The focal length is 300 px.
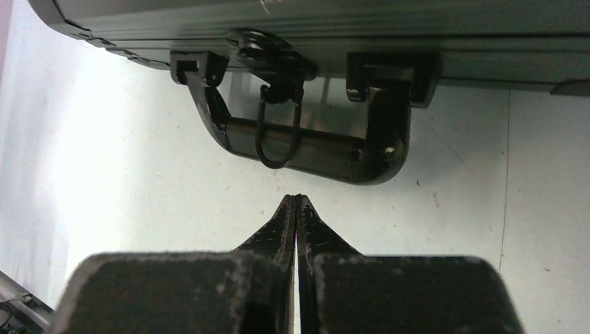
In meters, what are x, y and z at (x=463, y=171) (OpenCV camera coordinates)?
(0.081, 0.002, 0.145)

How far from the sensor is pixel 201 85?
0.18 metres

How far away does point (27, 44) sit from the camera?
0.43 metres

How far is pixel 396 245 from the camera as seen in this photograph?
0.16 metres

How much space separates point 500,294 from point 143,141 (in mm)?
297

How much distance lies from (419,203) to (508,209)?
0.124ft

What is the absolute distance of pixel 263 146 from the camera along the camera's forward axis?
7.02 inches

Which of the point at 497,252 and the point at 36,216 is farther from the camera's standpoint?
the point at 36,216

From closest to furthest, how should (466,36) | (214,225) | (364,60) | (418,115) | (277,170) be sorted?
(466,36)
(364,60)
(418,115)
(277,170)
(214,225)

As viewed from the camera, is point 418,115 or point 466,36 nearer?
point 466,36

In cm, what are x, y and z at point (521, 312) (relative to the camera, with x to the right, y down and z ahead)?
(9.8, 6.3, 12.9)

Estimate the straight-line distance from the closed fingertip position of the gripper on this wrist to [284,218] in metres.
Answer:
0.04

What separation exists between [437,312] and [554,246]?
0.444 feet

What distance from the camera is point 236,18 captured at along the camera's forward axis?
118 millimetres

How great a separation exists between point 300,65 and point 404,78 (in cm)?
5.2

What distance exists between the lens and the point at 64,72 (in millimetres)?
370

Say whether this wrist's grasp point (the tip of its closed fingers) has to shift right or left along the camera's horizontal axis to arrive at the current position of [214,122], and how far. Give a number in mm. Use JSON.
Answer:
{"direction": "left", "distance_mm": 53}

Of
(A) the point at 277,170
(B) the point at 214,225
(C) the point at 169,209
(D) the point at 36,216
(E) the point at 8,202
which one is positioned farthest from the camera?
(E) the point at 8,202

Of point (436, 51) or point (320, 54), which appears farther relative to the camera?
point (320, 54)

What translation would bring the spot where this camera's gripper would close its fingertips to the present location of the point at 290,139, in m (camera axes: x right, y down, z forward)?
(-0.003, -0.033, 0.018)

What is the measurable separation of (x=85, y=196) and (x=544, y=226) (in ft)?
1.27

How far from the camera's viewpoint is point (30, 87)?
41.7 centimetres

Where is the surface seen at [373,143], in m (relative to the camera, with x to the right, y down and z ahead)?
(0.035, -0.011, 0.139)

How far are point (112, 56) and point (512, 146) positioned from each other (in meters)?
0.36

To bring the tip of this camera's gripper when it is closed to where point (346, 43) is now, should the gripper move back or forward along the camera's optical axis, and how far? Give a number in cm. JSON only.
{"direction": "back", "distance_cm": 3.3}

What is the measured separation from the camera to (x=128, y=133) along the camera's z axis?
290 millimetres

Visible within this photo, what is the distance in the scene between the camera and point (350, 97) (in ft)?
0.43
